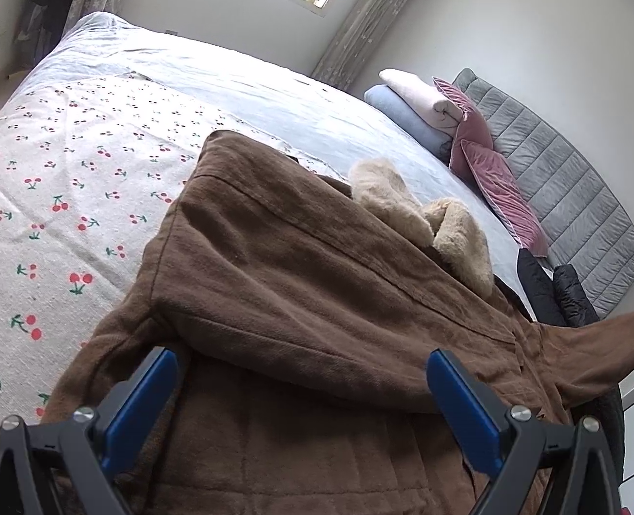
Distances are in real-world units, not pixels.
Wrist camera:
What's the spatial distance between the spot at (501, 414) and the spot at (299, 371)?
Around 0.095 m.
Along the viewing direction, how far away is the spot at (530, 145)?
Around 1.409 m.
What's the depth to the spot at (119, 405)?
Around 0.063 m.
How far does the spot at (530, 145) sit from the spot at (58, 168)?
Around 2.067 m.
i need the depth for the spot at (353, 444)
Around 0.137 m.
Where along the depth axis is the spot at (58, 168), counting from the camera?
Around 0.157 m.
